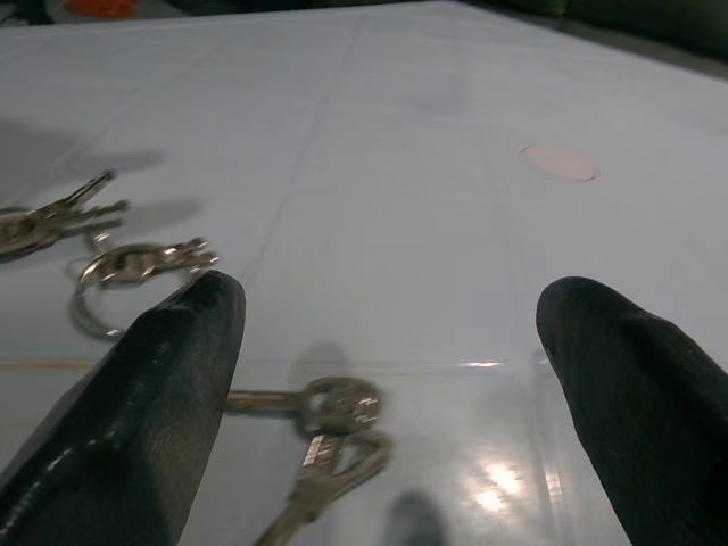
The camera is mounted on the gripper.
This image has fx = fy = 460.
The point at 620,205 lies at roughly 27.2 centimeters from the camera.
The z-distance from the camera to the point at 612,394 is 7.6 centimeters.
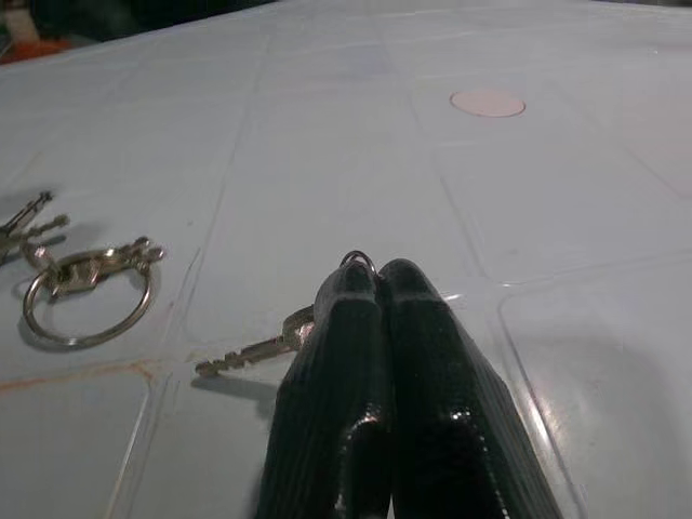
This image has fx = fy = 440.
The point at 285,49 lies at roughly 40.6 centimeters from the camera.
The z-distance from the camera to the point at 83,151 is 25.2 centimeters.
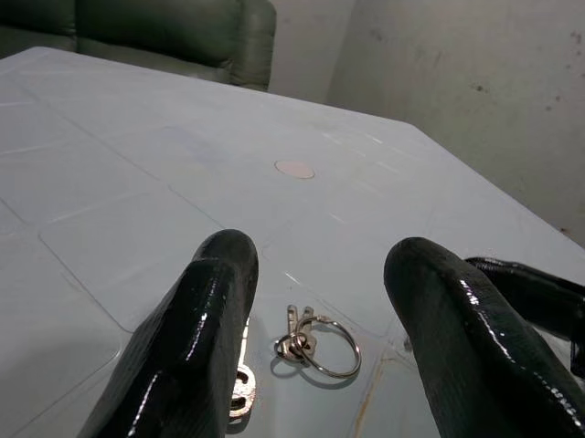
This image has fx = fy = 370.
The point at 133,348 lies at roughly 6.1 centimeters from the camera.
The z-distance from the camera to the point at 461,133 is 99.5 centimeters.
